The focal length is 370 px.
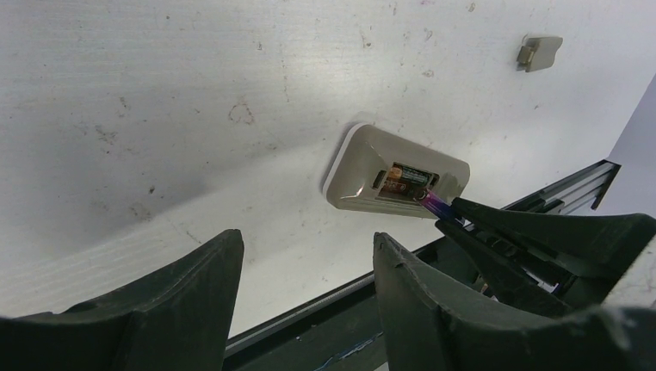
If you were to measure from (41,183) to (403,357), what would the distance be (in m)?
0.13

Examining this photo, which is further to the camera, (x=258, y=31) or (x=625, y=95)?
(x=625, y=95)

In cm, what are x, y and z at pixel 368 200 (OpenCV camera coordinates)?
(2.3, 0.8, 21.4)

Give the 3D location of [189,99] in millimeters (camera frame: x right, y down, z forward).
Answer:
(-54, -33, 144)

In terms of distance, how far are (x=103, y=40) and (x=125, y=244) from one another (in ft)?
0.27

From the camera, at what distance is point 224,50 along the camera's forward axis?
14.4cm

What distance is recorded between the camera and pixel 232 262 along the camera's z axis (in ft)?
0.43

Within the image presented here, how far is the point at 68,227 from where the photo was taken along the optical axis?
138 mm

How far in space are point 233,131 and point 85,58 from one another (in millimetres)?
61

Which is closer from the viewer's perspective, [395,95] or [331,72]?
[331,72]

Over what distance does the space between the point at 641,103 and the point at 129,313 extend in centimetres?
78.7

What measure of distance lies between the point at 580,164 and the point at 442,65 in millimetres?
405

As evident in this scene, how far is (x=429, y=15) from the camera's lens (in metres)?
0.20

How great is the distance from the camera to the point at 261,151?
0.582ft

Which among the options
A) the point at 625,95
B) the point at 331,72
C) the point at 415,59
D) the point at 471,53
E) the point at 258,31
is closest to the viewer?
the point at 258,31

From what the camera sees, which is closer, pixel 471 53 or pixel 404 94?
pixel 404 94

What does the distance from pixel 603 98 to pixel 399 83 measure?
37.0 centimetres

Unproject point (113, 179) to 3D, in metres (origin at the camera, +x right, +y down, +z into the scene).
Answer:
(-0.082, -0.002, 0.140)

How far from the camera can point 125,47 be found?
12.3cm

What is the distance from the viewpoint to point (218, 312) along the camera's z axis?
0.372 ft

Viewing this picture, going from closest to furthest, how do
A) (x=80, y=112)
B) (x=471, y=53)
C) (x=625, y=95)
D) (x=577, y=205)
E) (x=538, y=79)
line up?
(x=80, y=112)
(x=471, y=53)
(x=538, y=79)
(x=625, y=95)
(x=577, y=205)

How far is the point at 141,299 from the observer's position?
0.08 metres

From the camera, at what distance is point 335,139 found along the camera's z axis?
0.20 m
